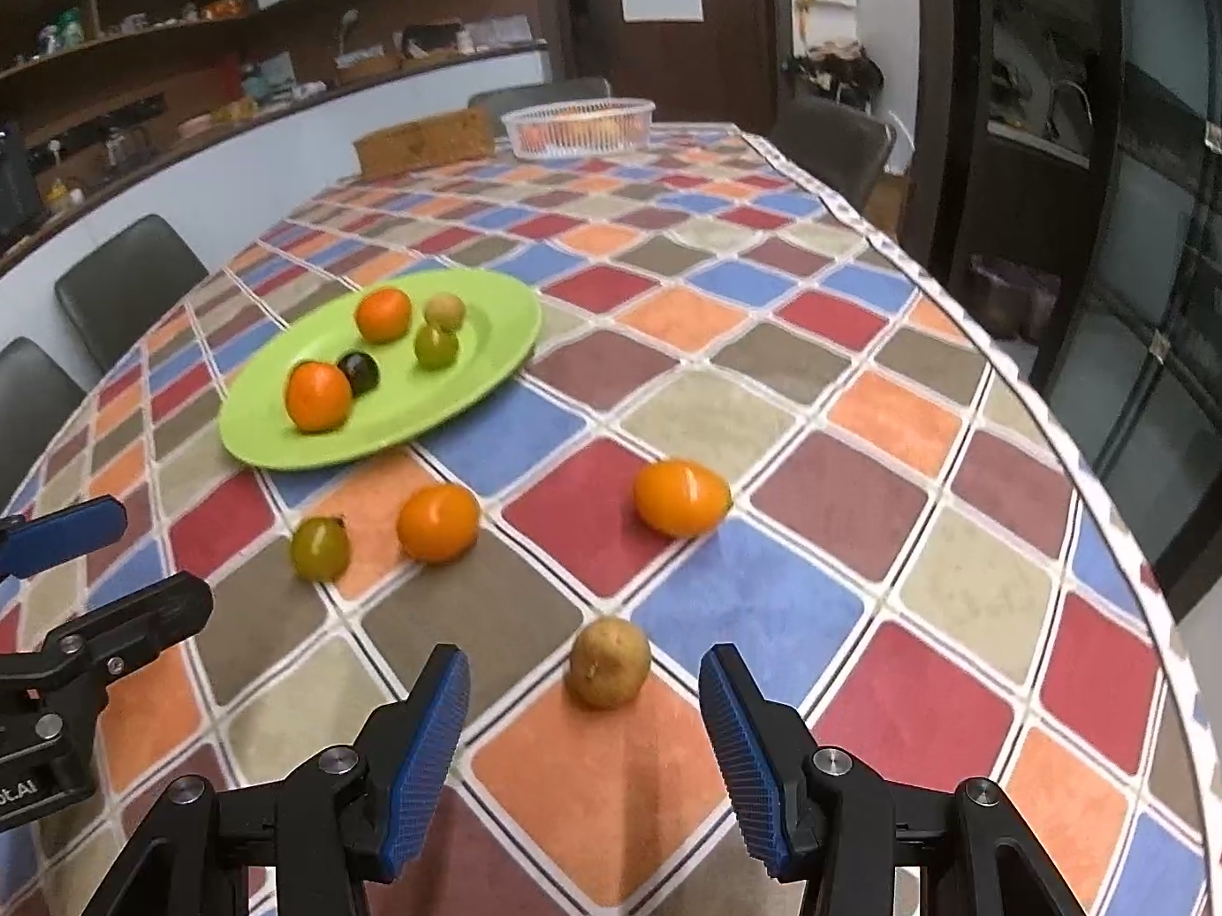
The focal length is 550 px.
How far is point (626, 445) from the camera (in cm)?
25.5
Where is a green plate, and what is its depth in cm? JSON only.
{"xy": [411, 400], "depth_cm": 29.3}
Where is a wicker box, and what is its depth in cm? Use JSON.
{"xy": [451, 137], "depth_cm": 79.8}
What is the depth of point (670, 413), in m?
0.268
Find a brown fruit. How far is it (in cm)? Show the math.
Position in the image: (608, 667)
Endpoints: (588, 704), (629, 622)
Span in the image = √((629 − 588)² + (704 − 622)²) = 92 px
Physical span ≈ 2.9 cm
Distance from the camera = focal length × physical span / span in the image = 550 × 2.9 / 92 = 17.3 cm
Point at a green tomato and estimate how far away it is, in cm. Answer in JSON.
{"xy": [436, 348], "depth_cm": 29.8}
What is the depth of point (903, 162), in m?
1.372
